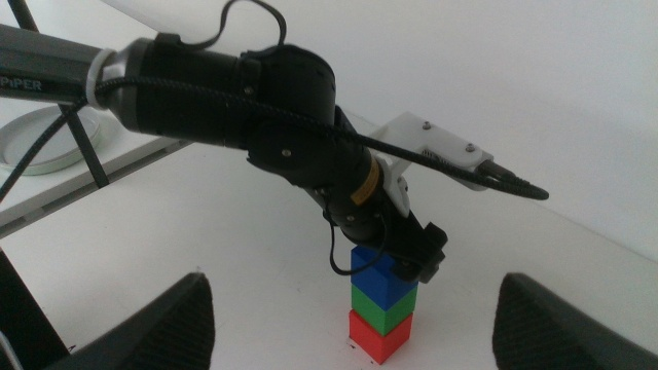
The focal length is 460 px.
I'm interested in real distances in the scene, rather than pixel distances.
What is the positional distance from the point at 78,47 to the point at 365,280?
309mm

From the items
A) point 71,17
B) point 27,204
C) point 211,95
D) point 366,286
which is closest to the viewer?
point 211,95

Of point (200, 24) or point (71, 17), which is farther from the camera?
point (71, 17)

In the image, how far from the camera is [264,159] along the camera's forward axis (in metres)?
0.28

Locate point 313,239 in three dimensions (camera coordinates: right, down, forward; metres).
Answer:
(-0.013, 0.077, 0.675)

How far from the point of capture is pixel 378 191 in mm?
337

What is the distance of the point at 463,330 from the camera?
55.9 centimetres

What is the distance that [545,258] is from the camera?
64.5cm

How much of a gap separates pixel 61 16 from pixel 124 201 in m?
0.86

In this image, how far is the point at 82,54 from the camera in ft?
0.86

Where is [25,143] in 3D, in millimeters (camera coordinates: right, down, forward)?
(-531, -79, 834)

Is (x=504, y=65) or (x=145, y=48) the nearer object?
(x=145, y=48)

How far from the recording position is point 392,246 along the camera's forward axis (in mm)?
386

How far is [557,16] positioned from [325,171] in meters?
0.44

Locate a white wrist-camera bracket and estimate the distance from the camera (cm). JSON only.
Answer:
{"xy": [437, 145], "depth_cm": 37.0}

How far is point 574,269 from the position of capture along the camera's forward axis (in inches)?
24.81

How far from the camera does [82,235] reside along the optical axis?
69.2cm

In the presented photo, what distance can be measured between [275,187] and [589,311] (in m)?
0.48
